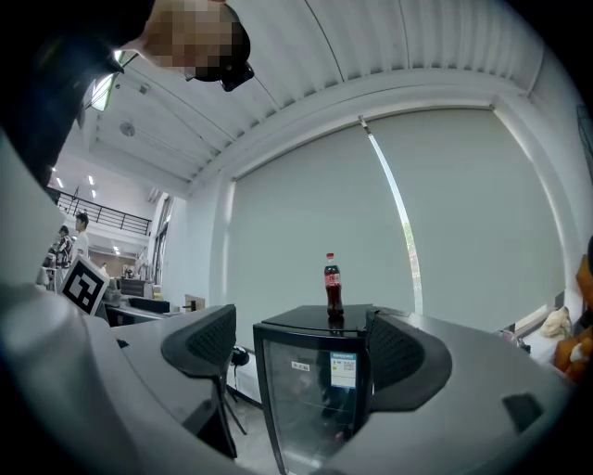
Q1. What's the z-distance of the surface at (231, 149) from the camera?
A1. 1518 mm.

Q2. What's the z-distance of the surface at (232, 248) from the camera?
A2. 1494 mm.

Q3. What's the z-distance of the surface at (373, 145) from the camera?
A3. 965 mm.

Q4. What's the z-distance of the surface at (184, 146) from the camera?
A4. 1359 mm.

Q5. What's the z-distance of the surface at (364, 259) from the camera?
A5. 858 mm.

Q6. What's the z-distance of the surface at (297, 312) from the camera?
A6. 599 mm.

